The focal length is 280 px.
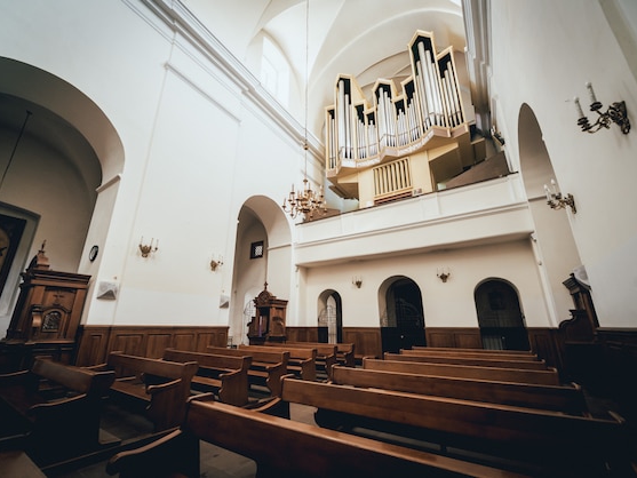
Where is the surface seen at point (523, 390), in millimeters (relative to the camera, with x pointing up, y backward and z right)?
(-929, -1737, 1251)

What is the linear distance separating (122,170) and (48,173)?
3246 millimetres

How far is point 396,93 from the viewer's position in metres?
9.45

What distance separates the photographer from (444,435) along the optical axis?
1708 mm

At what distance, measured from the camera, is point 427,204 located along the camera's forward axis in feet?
22.4

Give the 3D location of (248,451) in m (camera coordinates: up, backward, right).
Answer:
(-0.87, -1.13, -0.29)

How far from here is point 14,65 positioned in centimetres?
385

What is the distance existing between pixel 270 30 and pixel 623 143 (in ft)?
33.3

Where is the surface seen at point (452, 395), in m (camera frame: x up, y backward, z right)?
(-1.06, -1.92, 0.91)

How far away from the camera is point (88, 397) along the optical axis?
75.9 inches

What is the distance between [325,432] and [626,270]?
8.95ft

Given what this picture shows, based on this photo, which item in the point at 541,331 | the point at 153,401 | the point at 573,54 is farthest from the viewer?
the point at 541,331

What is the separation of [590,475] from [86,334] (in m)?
5.46

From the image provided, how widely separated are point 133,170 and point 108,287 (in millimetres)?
2138

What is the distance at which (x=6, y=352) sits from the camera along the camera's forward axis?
339 cm

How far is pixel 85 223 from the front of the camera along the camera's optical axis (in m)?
6.83

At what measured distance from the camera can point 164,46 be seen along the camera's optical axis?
5883mm

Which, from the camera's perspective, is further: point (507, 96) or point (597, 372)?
point (507, 96)

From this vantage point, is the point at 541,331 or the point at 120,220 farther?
the point at 541,331

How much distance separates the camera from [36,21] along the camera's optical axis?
13.2 ft

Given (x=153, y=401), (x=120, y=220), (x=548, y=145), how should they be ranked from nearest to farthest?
(x=153, y=401) → (x=548, y=145) → (x=120, y=220)

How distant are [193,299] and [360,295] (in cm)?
440

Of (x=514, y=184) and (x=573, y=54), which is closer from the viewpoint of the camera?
(x=573, y=54)
